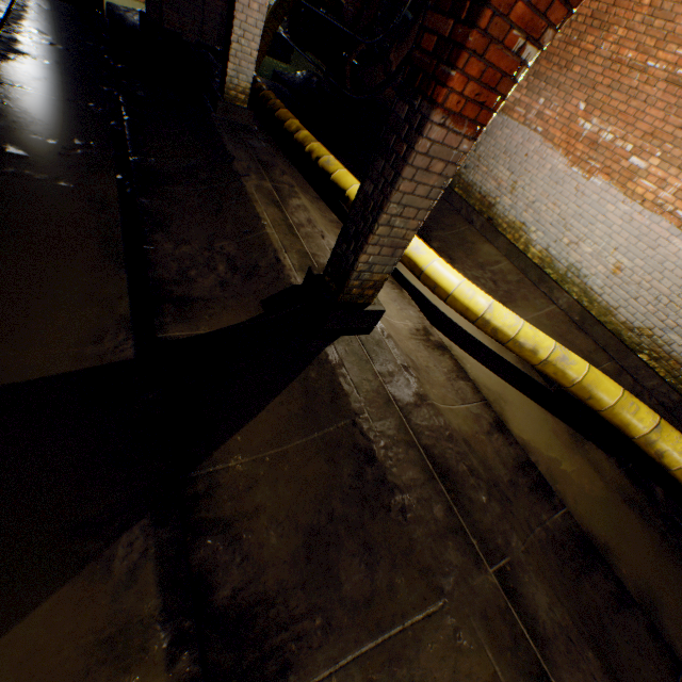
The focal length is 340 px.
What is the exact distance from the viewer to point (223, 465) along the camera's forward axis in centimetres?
236

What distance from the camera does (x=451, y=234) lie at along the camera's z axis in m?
7.25

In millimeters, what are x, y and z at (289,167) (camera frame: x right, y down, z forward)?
(-934, -3130, 6164)

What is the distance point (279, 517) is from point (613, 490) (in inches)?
160

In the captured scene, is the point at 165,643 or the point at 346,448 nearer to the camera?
the point at 165,643

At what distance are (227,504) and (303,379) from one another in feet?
3.55

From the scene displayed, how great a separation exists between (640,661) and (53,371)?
4849 millimetres

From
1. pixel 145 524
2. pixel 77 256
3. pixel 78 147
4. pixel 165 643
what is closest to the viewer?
pixel 165 643

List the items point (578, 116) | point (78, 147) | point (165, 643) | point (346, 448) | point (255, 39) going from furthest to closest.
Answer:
point (578, 116)
point (255, 39)
point (78, 147)
point (346, 448)
point (165, 643)

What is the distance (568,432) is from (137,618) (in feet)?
15.9

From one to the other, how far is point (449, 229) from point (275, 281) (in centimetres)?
518

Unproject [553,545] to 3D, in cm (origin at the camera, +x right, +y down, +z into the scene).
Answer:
(183, 176, 293)

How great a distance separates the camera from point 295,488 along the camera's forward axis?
7.81 feet

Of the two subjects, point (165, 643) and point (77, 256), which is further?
point (77, 256)

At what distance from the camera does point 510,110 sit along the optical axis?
6703mm

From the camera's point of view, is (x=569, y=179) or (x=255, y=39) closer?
(x=255, y=39)

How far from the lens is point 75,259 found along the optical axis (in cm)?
324

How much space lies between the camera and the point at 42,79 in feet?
17.6

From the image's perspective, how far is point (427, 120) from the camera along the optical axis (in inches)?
85.0

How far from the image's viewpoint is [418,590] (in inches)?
80.4

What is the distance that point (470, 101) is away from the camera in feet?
7.00

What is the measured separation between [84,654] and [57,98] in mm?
6931

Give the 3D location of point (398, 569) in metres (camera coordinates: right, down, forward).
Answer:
(0.35, 1.41, 2.11)
